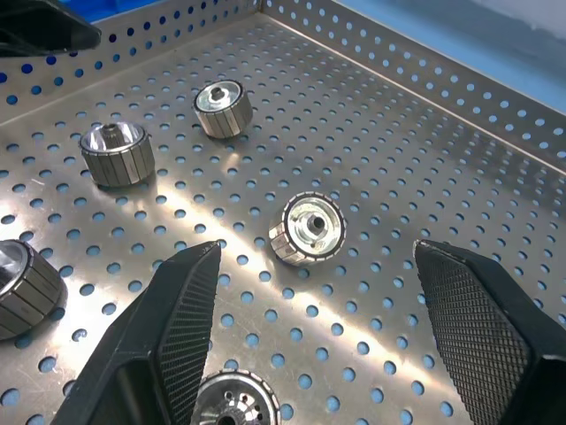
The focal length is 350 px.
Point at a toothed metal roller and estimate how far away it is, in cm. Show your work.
Location: (223, 106)
Edge pixels: (214, 82), (233, 136)
Apparent size = sqrt((233 - 214)^2 + (136 - 82)^2) = 57 px
Actual size: about 4.1 cm
Distance = focal length * actual size / apparent size = 350 * 4.1 / 57 = 25.2 cm
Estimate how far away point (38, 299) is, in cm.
15.3
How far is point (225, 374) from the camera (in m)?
0.149
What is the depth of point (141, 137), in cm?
20.7
